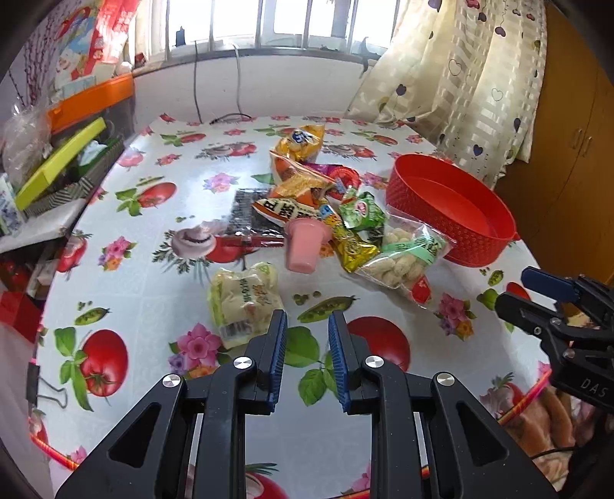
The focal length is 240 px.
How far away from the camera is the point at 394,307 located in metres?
0.21

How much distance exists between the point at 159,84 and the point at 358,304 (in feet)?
2.63

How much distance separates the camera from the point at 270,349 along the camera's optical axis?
85mm

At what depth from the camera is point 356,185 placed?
0.971 ft

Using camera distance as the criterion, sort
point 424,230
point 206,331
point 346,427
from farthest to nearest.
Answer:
point 424,230, point 206,331, point 346,427

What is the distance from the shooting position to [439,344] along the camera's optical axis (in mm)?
184

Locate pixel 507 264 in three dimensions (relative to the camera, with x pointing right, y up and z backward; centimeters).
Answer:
(31.5, -1.1, -26.6)

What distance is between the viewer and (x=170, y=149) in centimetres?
41.3

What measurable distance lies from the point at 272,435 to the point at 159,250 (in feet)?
0.71

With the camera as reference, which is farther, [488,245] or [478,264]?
[478,264]

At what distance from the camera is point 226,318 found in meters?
0.17

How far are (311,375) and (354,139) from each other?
0.52 m

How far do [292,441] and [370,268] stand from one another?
0.15 m

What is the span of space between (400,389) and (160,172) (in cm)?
44.3

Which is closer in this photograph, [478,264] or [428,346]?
[428,346]

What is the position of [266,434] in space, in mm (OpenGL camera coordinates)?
(-27, -123, -129)

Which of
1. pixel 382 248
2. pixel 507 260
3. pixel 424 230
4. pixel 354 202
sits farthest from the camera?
pixel 507 260

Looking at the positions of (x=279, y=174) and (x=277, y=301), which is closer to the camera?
(x=277, y=301)

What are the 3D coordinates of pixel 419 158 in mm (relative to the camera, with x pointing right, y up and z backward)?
(201, 174, -353)

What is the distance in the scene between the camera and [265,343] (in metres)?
0.09

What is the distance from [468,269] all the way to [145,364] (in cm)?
36.5

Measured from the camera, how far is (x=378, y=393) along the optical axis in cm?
6.5

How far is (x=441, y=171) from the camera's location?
1.195 feet
